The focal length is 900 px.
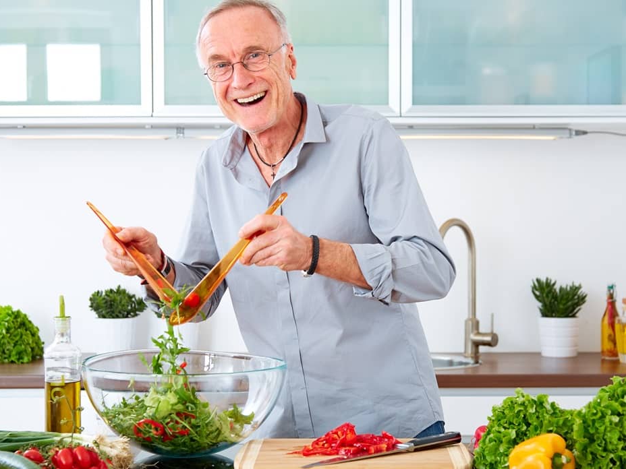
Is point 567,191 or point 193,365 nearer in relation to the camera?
point 193,365

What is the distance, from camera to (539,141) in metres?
3.16

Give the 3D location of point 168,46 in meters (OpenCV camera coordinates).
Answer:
(-0.46, -0.60, 2.88)

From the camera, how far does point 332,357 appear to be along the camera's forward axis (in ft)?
5.78

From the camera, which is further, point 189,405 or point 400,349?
point 400,349

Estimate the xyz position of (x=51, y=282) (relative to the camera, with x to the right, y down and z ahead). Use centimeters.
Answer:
(-93, 17, 323)

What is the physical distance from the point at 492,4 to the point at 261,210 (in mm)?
1401

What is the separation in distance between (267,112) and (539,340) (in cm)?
176

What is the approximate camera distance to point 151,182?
3.22m

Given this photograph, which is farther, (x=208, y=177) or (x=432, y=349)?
(x=432, y=349)

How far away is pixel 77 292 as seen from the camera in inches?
127

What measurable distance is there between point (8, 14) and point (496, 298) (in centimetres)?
190

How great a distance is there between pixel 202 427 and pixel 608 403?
56 cm

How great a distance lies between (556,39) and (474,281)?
839mm

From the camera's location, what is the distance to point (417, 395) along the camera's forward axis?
1777mm

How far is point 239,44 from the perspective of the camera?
5.71 feet

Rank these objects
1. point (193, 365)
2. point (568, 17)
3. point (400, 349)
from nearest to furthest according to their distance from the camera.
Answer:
point (193, 365) → point (400, 349) → point (568, 17)

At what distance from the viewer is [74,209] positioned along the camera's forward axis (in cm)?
323

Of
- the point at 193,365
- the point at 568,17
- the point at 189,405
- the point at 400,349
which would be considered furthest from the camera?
the point at 568,17

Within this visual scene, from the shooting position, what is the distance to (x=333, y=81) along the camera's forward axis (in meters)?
2.88

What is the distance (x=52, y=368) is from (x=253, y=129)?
61cm

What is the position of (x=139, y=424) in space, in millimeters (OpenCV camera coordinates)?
(-248, 272, 1294)

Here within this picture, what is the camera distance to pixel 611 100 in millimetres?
2844
